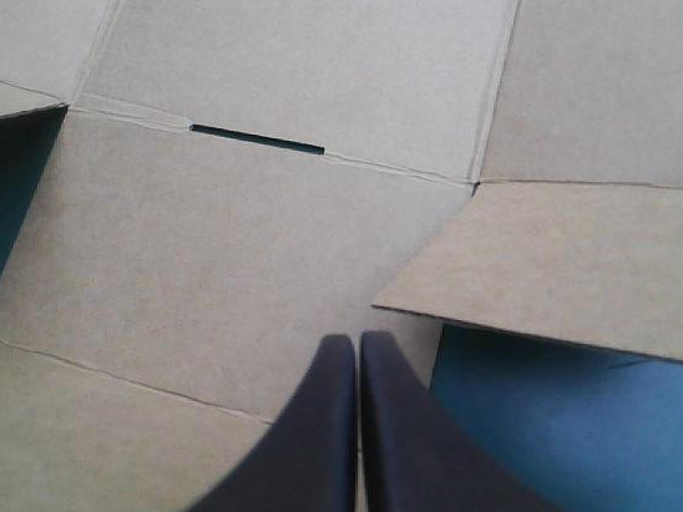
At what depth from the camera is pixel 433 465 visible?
7.5 cm

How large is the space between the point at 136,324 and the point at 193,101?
0.296 ft

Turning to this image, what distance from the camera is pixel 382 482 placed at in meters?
0.074

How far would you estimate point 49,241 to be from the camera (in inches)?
9.58

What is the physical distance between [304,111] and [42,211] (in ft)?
0.365

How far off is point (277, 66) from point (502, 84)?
0.088 meters

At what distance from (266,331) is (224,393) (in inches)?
0.96

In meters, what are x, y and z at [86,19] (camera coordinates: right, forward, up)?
(-0.111, 0.267, 0.104)

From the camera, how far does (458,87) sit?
0.226 meters

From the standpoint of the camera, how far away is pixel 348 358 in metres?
0.105

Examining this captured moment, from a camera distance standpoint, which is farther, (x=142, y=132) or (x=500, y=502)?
(x=142, y=132)

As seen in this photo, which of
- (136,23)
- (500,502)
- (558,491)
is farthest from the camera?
(136,23)

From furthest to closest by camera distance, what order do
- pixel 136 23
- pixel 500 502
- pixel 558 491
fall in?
pixel 136 23 → pixel 558 491 → pixel 500 502

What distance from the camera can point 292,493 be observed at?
6.9 centimetres

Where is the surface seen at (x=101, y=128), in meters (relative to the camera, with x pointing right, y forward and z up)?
(-0.098, 0.251, 0.052)

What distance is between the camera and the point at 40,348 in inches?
9.17

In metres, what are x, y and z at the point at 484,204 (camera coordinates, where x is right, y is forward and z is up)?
(0.049, 0.209, 0.018)

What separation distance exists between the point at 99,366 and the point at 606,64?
21.1 centimetres

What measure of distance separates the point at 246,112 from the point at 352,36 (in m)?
0.052

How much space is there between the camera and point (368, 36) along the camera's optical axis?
238 mm

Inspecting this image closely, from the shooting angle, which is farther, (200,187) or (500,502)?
(200,187)

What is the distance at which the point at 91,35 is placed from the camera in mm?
264

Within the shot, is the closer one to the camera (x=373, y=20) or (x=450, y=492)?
(x=450, y=492)
